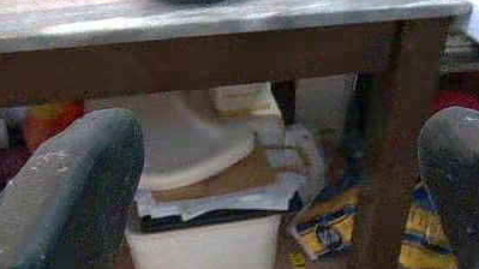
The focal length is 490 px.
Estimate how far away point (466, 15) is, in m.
0.539
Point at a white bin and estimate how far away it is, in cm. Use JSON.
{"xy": [192, 259], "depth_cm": 96.6}
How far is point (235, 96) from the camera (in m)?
1.075
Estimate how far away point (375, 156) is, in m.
0.679
